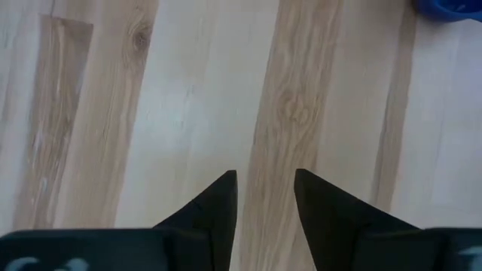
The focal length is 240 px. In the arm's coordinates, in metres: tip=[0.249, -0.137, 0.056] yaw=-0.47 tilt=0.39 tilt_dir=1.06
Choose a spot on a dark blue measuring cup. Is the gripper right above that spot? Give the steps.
Dark blue measuring cup: pixel (442, 11)
Going straight down, the gripper lands at: (256, 168)
Offset right in the image ≈ 0.121 m
Offset up in the image ≈ 0.103 m
Image right, in the arm's axes = (cos(yaw), sin(yaw)) = (cos(-0.47), sin(-0.47)) = (0.892, -0.453)
Image up, in the arm's axes = (-sin(yaw), cos(yaw)) = (0.453, 0.892)
Move = offset right * image right + offset up * image up = 0.121 * (0.892, -0.453) + 0.103 * (0.453, 0.892) = (0.155, 0.037) m
New position = tip + move = (0.249, -0.137) + (0.155, 0.037) = (0.404, -0.100) m
Length of the move = sqrt(0.155^2 + 0.037^2) = 0.159 m
Lined up (within 0.02 m)? 0.159 >= 0.02, so no
